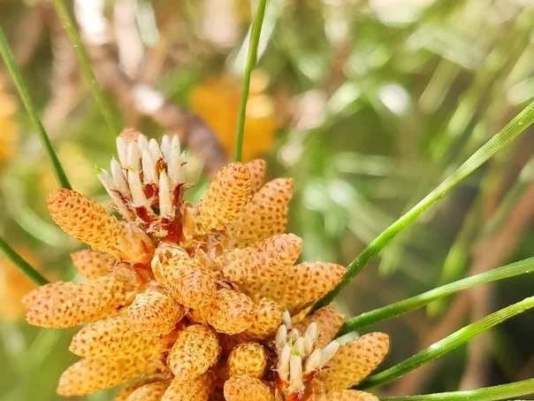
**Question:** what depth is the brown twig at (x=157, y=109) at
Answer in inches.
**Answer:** 9.2 inches from the camera.

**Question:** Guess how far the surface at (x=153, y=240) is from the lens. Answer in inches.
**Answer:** That's 6.2 inches.

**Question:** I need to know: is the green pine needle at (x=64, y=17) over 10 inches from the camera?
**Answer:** No

